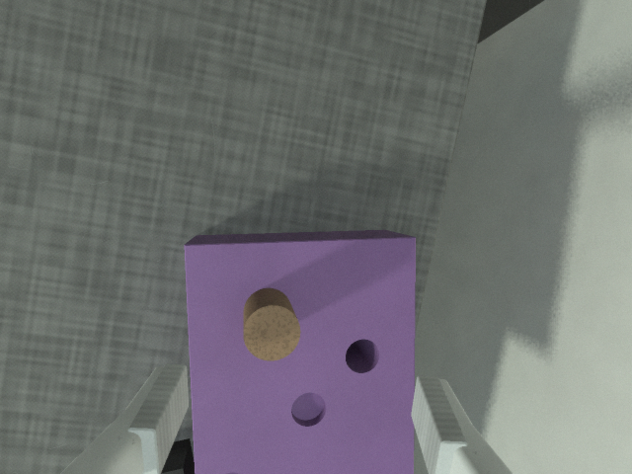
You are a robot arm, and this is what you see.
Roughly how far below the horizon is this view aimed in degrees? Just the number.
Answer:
79
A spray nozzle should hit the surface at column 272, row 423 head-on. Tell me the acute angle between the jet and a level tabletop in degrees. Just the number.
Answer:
90
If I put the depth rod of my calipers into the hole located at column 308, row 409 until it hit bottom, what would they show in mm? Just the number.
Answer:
7
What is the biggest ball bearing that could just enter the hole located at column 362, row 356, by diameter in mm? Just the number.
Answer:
19
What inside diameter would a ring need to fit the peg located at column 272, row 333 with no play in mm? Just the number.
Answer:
25
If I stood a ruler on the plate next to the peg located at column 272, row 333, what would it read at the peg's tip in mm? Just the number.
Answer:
35
